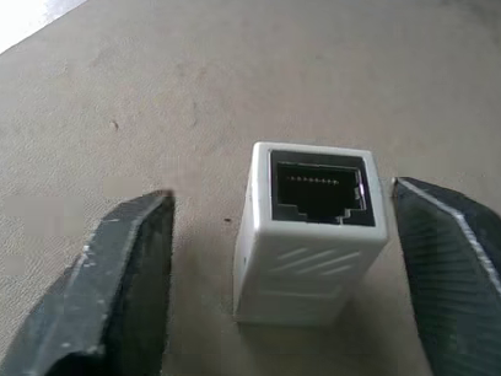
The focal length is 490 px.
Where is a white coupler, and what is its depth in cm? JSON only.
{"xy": [311, 235], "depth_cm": 8.1}
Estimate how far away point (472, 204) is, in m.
0.08
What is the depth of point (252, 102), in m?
0.12
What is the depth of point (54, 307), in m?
0.06
